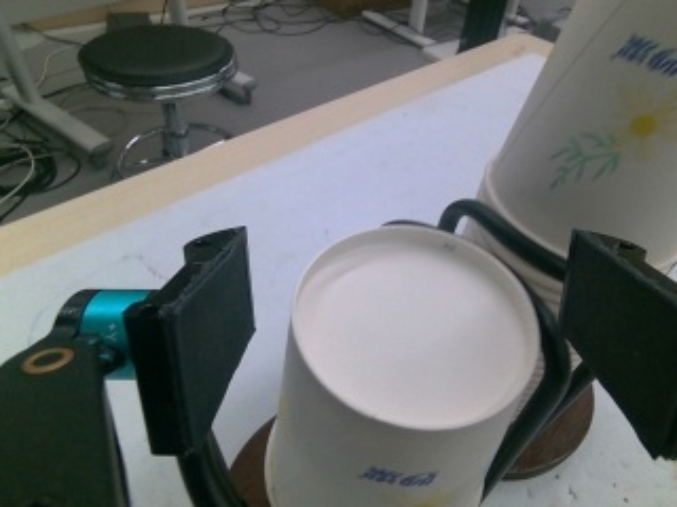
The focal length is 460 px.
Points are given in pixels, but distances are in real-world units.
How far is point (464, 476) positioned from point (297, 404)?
0.132 feet

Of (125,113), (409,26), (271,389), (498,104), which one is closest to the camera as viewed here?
(271,389)

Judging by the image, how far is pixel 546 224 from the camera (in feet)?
0.45

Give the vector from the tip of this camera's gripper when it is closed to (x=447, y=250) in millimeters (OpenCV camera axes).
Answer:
(11, -3, 4)

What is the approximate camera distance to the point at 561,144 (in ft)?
0.42

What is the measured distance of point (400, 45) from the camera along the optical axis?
2152mm

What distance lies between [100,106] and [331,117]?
1.45 m

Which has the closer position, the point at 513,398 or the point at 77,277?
the point at 513,398

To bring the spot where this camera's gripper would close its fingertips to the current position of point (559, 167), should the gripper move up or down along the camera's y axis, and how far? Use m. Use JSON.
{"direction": "up", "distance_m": 0.027}

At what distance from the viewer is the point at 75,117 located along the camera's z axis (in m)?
1.56

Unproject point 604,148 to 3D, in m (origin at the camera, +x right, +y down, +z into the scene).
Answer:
(0.071, -0.028, 0.118)

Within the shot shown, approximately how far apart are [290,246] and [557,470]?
19.9 cm

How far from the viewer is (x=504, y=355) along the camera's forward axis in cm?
9.5

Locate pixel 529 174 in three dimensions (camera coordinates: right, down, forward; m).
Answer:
(0.059, -0.025, 0.138)

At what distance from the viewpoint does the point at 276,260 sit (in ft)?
0.98

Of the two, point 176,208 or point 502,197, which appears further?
point 176,208

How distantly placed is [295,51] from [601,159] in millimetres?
2108

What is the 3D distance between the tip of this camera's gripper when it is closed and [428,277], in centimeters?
0.7

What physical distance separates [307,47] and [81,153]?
111.5 cm

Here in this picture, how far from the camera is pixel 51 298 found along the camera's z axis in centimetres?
27.0

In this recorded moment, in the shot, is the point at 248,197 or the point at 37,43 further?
the point at 37,43

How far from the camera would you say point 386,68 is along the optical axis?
1.97 metres

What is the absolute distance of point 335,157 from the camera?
0.38m

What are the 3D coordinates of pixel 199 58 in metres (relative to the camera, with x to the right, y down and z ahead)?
(-0.294, -0.417, 0.993)

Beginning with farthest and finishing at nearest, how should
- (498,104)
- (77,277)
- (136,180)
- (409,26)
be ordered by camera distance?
(409,26), (498,104), (136,180), (77,277)

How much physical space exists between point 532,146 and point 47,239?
31.4cm

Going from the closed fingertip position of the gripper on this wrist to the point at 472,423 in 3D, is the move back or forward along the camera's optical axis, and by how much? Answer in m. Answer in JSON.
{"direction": "back", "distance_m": 0.026}
